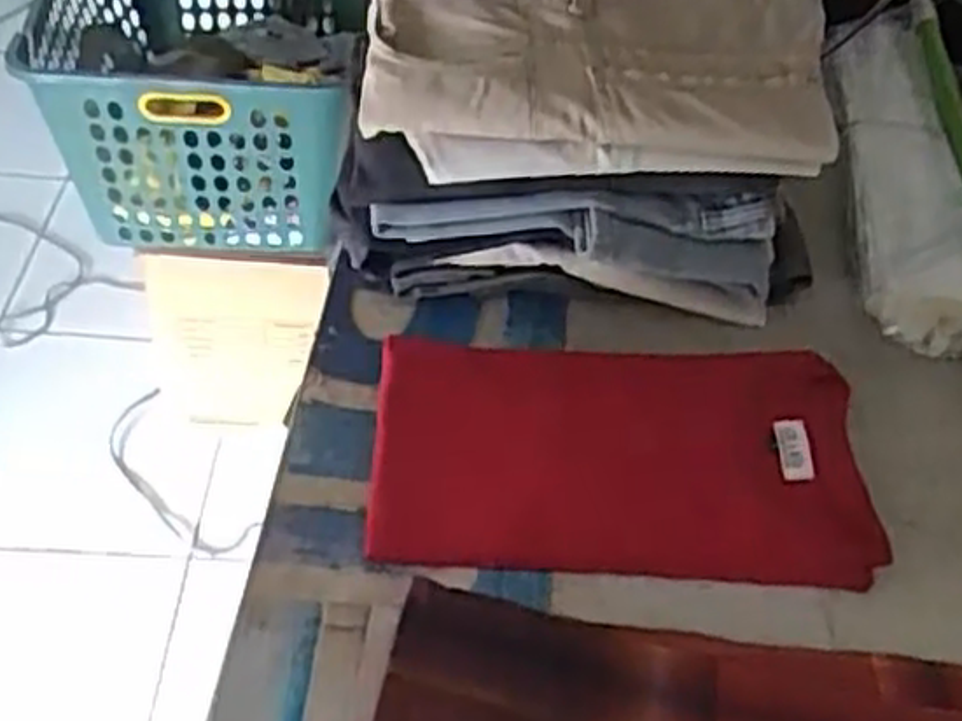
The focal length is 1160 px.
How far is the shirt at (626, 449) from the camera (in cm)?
79.7
